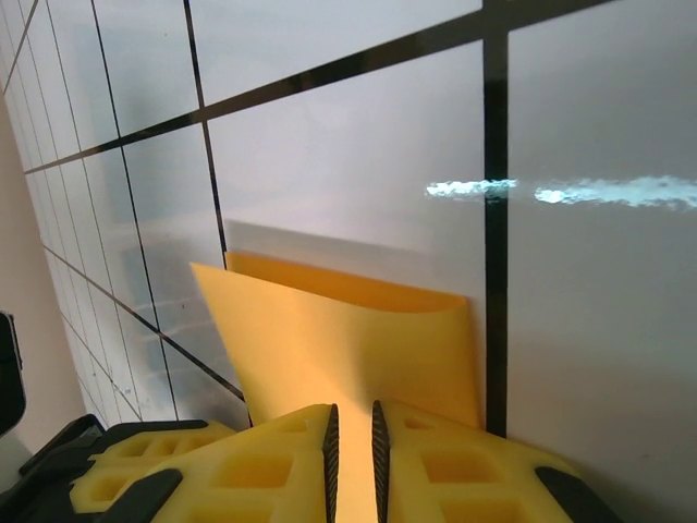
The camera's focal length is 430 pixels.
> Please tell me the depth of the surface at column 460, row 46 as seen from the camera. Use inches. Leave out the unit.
2.5
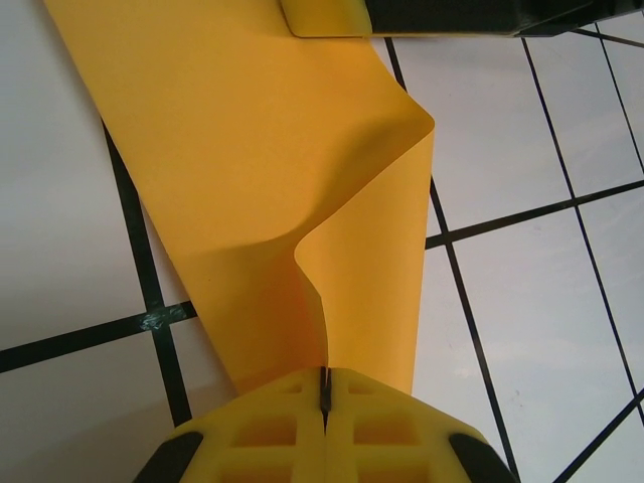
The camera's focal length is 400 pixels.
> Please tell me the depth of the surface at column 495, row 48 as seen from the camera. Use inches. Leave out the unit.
7.3
